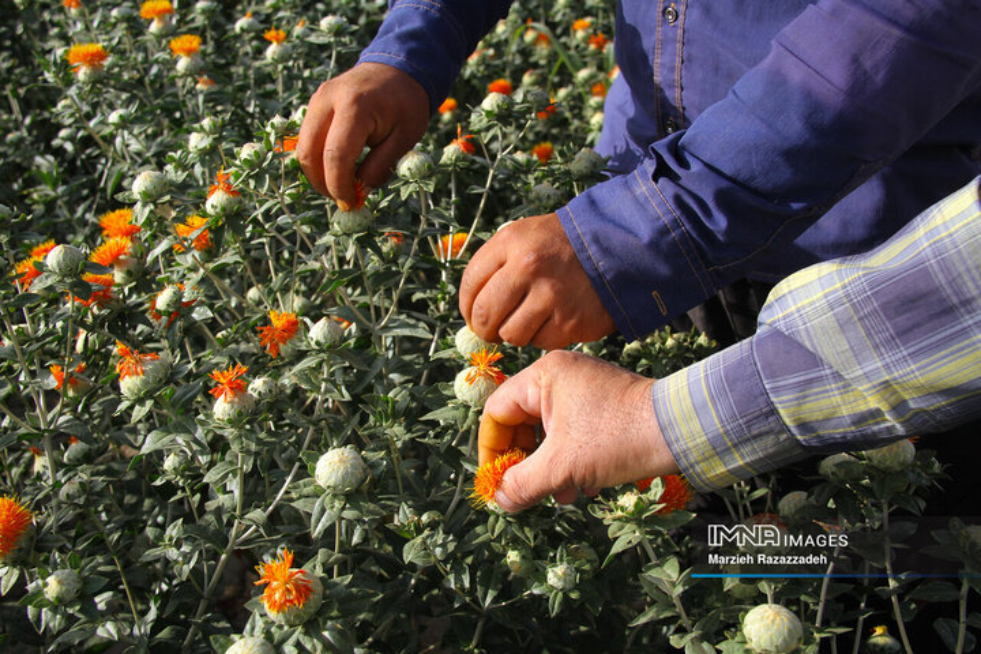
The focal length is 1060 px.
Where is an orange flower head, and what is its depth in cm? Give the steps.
Position in the image: (284, 583)
Edges: (273, 562), (293, 605)
Size in pixels = sqrt((293 - 273)^2 + (605 - 562)^2) = 47 px
Actual size: about 3.2 cm
Distance from the camera = focal length * actual size / size in pixels = 1060 * 3.2 / 47 = 72.2 cm
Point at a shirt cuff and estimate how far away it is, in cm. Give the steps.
Position in the image: (635, 251)
Edges: (600, 184), (671, 318)
Size in pixels = sqrt((671 - 600)^2 + (318 - 184)^2) = 152 px
Actual size: about 10.5 cm
Distance from the camera = focal length * actual size / size in pixels = 1060 * 10.5 / 152 = 73.2 cm
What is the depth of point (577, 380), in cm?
69.5
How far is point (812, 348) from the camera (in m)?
0.63
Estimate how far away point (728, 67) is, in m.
0.87
